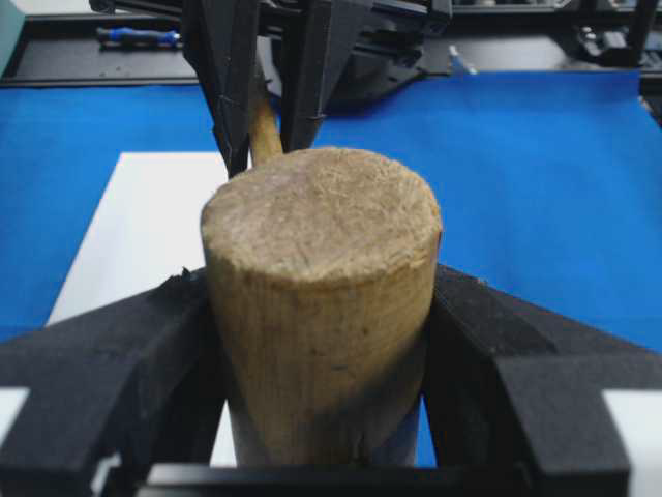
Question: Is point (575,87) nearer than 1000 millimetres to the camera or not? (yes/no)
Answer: yes

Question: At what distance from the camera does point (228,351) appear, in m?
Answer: 0.111 metres or so.

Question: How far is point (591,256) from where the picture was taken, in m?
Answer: Somewhere near 0.510 metres.

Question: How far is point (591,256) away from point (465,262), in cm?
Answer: I'd say 9.8 centimetres.

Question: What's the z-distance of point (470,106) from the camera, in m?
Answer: The depth is 0.680 metres.

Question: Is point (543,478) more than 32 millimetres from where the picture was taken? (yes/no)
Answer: yes

